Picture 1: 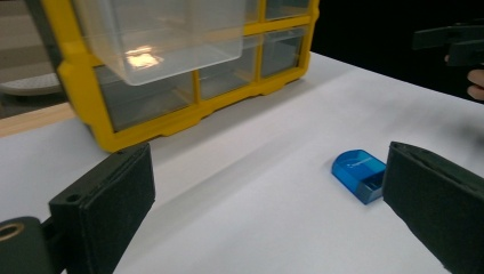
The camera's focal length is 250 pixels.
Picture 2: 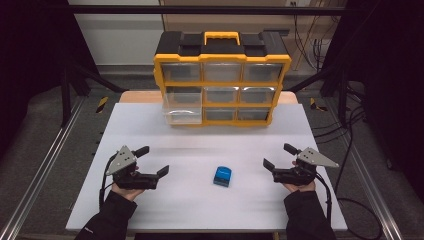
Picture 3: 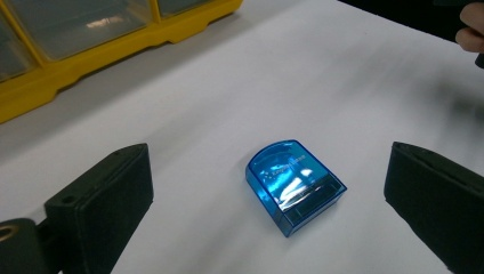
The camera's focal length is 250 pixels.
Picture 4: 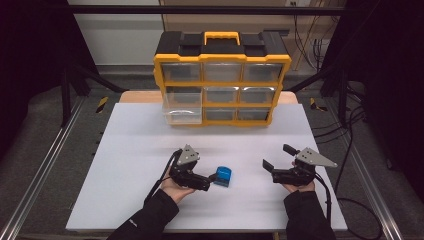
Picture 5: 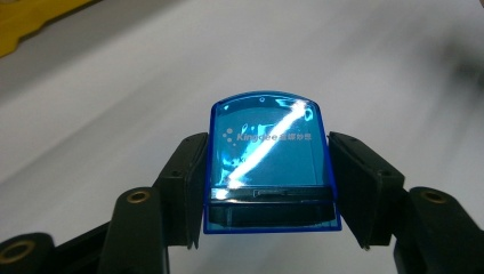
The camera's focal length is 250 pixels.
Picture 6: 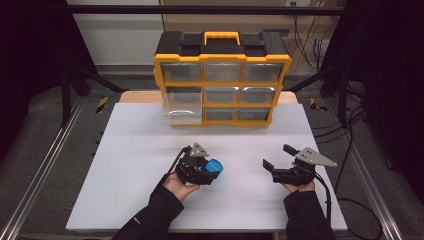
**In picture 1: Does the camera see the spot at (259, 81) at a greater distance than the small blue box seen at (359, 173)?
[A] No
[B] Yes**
B

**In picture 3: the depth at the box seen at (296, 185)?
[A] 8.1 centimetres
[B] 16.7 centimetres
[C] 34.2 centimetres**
B

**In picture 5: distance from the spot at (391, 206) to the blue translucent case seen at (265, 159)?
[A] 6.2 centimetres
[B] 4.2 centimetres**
B

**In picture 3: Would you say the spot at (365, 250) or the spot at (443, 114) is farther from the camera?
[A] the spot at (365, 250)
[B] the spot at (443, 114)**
B

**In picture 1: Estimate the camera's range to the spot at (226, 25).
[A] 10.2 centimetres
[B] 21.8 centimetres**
B

